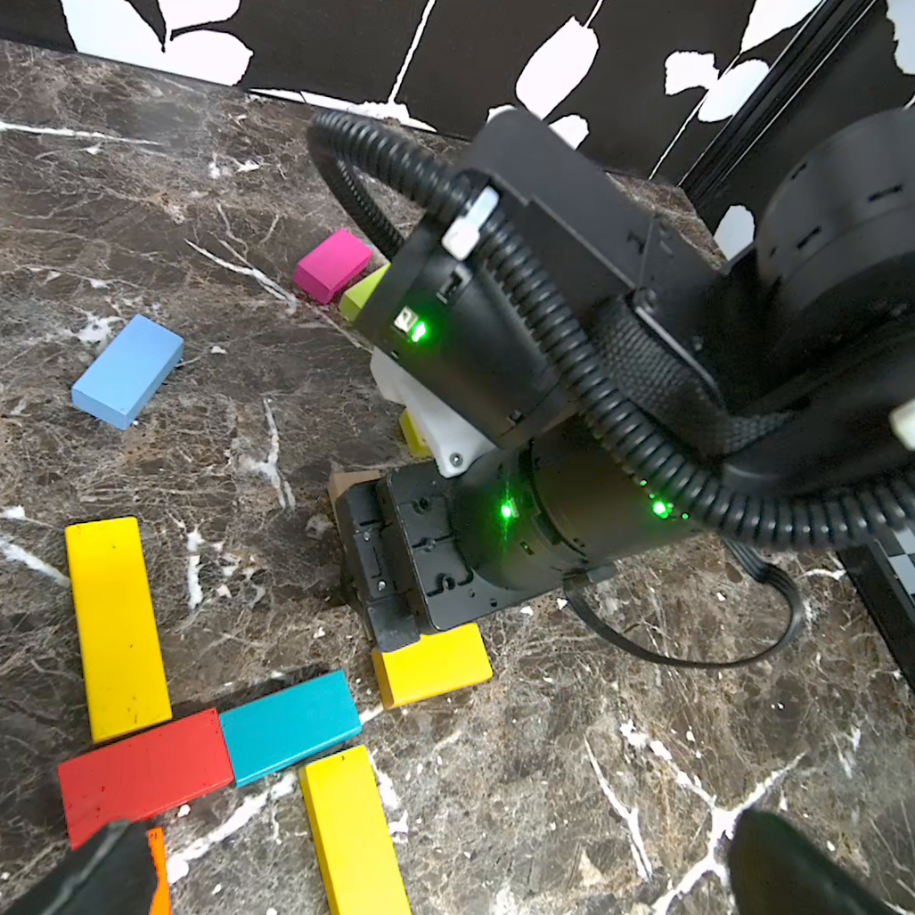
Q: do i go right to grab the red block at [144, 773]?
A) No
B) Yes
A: A
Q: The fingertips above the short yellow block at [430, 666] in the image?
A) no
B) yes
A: A
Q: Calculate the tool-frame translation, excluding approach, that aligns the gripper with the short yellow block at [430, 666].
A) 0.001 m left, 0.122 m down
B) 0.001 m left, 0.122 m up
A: A
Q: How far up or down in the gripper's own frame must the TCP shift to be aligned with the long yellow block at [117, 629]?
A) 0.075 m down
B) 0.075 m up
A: A
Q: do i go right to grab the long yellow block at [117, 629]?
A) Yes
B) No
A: B
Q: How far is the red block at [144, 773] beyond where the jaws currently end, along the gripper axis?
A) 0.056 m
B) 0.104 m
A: B
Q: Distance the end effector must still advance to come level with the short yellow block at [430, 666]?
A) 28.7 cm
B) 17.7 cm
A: B
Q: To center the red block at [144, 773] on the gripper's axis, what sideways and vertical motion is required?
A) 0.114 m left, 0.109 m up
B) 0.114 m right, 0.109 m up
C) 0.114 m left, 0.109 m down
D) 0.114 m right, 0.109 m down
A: C
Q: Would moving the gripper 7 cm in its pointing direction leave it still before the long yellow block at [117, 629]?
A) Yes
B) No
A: A
